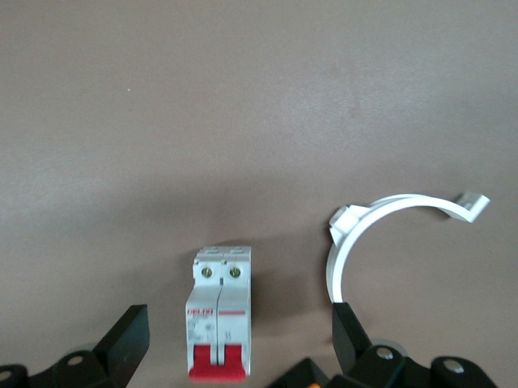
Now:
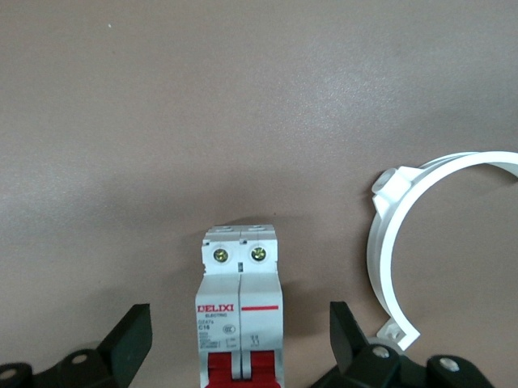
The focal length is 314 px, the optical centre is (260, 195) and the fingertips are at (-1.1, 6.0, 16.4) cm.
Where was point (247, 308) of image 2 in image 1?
[223, 312]
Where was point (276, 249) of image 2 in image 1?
[249, 268]
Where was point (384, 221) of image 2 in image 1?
[337, 248]
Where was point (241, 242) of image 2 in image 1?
[222, 263]
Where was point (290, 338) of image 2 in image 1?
[258, 331]
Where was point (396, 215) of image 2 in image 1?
[346, 244]
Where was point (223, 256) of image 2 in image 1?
[209, 273]
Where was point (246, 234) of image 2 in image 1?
[227, 256]
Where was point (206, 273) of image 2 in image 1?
[195, 285]
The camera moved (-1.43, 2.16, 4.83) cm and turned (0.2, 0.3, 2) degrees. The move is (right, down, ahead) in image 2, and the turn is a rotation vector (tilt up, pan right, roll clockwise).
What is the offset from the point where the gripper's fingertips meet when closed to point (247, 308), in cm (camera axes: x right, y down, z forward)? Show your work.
Same point in image 1: (223, 312)
Lens distortion: small
Without the rotation = (223, 312) rotated by (-0.2, -0.3, -2) degrees = (225, 315)
Shift in x = 225 - 247 = -22 px
Pixels from centre = 225 - 260 = -35 px
Depth = (focal length · move right - pixels from centre · move ahead) / shift = (314 · (-1.43) - (-35) · 4.83) / (-22) = (-449.02 - (-169.05)) / (-22) = -279.97 / (-22) = 12.7 cm
Right of the camera = (x - centre x) · depth / focal length = (247 - 260) · 12.7 / 314 = -0.5 cm
Down from the camera = (y - centre y) · depth / focal length = (308 - 195) · 12.7 / 314 = 4.6 cm
Offset = (right, down, depth) - fingertips = (-0.5, 4.6, 12.7) - (-1.1, 6.0, 16.4) = (0.6, -1.4, -3.7) cm
Between the fingers? maybe
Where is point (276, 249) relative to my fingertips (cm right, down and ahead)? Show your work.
Same point in image 1: (249, 268)
Lens distortion: small
Without the rotation = (249, 268) rotated by (-0.2, -0.3, -2) degrees = (250, 270)
Shift in x = 250 - 276 = -26 px
Pixels from centre = 250 - 260 = -10 px
Depth = (focal length · move right - pixels from centre · move ahead) / shift = (314 · (-1.43) - (-10) · 4.83) / (-26) = (-449.02 - (-48.3)) / (-26) = -400.72 / (-26) = 15.4 cm
Right of the camera = (x - centre x) · depth / focal length = (276 - 260) · 15.4 / 314 = 0.8 cm
Down from the camera = (y - centre y) · depth / focal length = (249 - 195) · 15.4 / 314 = 2.6 cm
Offset = (right, down, depth) - fingertips = (0.8, 2.6, 15.4) - (-1.1, 6.0, 16.4) = (1.9, -3.4, -1.0) cm
Between the fingers? no
